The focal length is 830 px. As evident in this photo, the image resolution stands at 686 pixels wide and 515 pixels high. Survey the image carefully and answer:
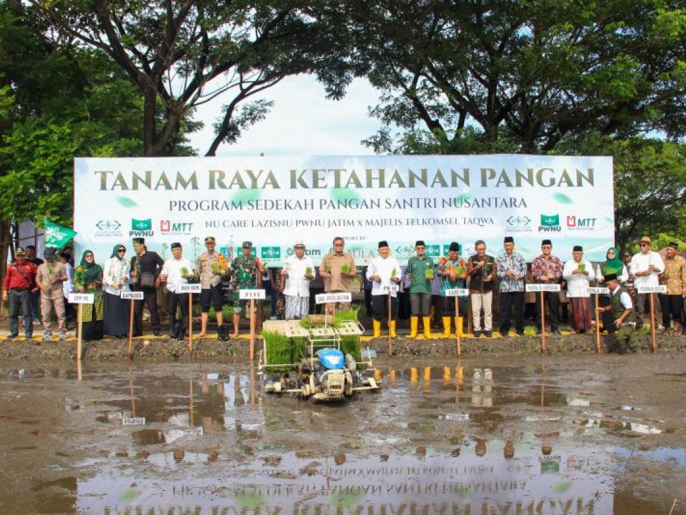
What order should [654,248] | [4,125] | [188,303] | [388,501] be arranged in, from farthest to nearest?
[654,248], [4,125], [188,303], [388,501]

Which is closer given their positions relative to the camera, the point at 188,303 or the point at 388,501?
the point at 388,501

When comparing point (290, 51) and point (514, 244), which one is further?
point (290, 51)

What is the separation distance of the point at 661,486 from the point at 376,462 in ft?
8.17

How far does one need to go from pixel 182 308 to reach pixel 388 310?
3.90 m

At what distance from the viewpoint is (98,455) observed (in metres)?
8.04

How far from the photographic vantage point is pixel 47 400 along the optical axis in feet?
35.5

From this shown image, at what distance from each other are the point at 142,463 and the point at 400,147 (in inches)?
609

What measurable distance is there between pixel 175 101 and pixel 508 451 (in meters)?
15.4

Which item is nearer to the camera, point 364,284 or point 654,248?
point 364,284

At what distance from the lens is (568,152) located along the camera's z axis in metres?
19.7

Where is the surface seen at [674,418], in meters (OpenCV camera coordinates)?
(3.79, 1.84, 9.45)

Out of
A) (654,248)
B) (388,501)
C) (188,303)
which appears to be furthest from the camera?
(654,248)

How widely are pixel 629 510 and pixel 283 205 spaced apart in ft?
38.0

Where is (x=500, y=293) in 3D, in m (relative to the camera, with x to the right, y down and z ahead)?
(3.10, 0.71, 16.23)

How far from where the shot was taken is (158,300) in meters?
19.1

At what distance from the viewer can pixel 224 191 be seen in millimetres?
17020

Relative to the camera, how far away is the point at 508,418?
9.54 metres

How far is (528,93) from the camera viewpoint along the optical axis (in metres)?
21.1

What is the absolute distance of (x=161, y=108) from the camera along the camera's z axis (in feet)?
89.5

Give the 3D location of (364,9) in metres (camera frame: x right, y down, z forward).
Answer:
(0.53, -6.17, 20.56)

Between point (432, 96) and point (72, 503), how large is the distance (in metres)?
17.5

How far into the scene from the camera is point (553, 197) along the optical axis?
1721 centimetres
